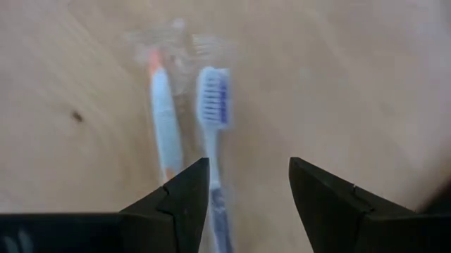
Prompt: The gripper needs to line up with the toothbrush at pixel (165, 122); what side-to-side move does that take?
A) 4.2 centimeters to the left B) 4.2 centimeters to the right
Response: A

Prompt: camera image wise should i go up or down to be aiming at the toothbrush at pixel (165, 122)
A) up B) down
Response: A

Prompt: What forward distance along the approach axis separates the fingertips from the toothbrush at pixel (165, 122)? Measure in centimeters.
Response: 1.3 centimeters

